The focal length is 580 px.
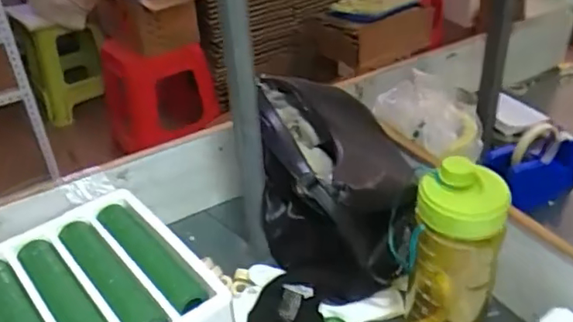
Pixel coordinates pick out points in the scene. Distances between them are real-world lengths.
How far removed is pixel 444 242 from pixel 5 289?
1.529ft

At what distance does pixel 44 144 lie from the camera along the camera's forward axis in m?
1.971

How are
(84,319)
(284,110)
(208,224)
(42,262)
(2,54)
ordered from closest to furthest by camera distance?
(84,319) < (42,262) < (284,110) < (208,224) < (2,54)

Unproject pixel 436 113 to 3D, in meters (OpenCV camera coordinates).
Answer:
(0.198, -0.063, 0.764)

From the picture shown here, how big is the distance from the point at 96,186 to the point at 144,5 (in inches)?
47.06

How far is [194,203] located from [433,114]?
1.184 feet

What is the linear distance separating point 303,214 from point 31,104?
1508 millimetres

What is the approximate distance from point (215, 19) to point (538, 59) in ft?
3.586

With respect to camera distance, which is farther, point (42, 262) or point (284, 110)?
point (284, 110)

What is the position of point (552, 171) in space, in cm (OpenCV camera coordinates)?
(38.4, 1.5, 83.5)

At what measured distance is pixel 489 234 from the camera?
0.512 m

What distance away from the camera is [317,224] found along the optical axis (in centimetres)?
68.5

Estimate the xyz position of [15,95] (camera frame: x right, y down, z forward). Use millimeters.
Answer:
(-837, -202, 1787)

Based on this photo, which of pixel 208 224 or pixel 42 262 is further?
pixel 208 224

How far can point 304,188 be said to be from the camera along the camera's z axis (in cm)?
58.0

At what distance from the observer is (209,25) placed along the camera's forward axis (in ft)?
6.451

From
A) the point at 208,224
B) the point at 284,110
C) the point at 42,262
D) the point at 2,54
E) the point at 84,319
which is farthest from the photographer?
the point at 2,54

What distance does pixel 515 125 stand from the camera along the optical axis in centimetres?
95.9

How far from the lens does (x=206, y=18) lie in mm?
1923

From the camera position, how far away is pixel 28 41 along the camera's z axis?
2.229 m

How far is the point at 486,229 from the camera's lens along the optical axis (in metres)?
0.510

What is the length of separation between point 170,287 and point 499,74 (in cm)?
58.4

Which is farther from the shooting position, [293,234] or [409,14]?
[409,14]
